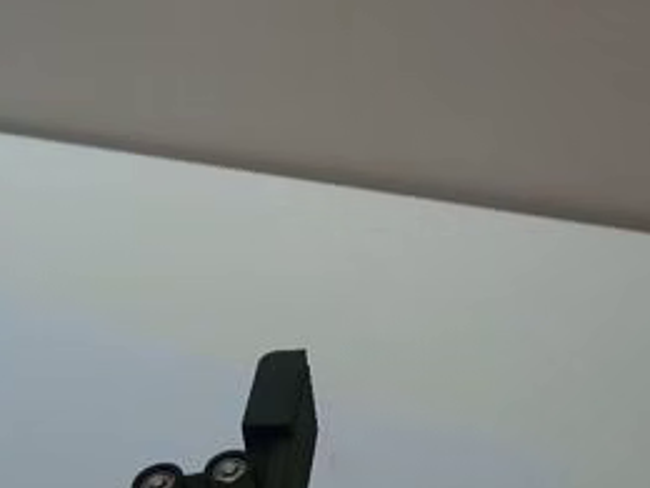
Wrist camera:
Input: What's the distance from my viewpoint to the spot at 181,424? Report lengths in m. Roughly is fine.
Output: It's 0.39 meters away.
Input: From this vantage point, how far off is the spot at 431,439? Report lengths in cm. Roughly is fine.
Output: Looks like 37 centimeters.
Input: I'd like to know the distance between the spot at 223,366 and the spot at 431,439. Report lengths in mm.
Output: 89 millimeters
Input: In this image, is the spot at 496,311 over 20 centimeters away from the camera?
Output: Yep
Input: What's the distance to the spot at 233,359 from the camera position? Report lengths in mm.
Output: 410 millimeters, roughly.
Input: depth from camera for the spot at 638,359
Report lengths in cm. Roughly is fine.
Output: Close to 39 centimeters.
